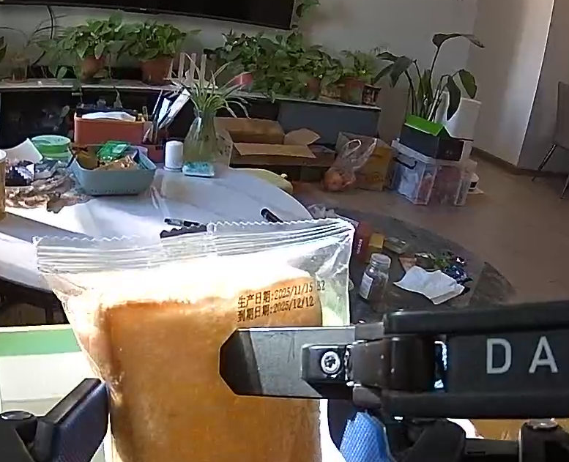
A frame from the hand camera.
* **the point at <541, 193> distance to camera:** 156.4 in.
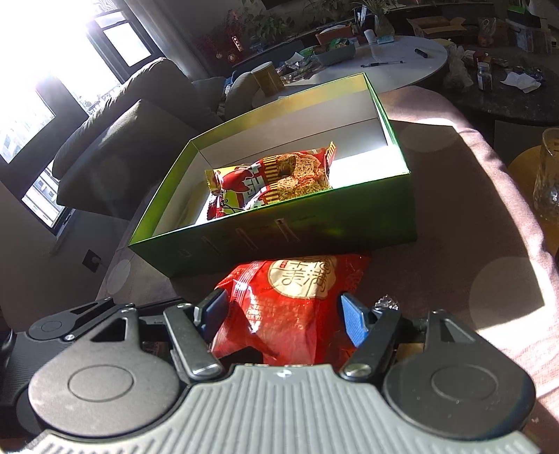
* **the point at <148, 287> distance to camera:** 11.9 in.
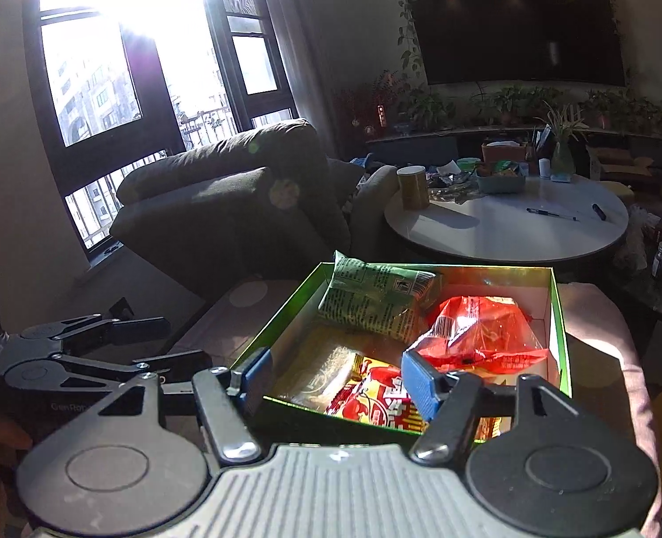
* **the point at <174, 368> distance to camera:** 6.6 in.
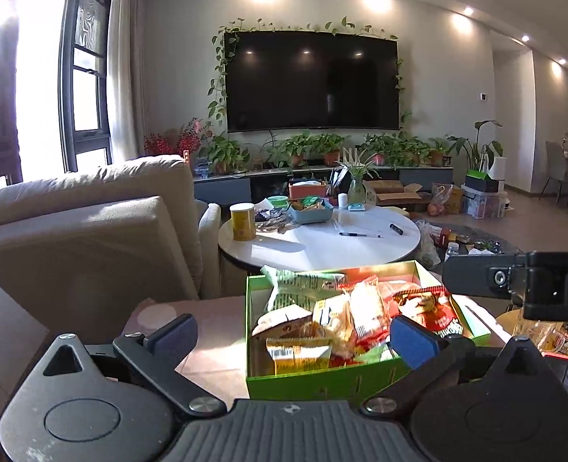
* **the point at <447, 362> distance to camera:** 2.9 in.
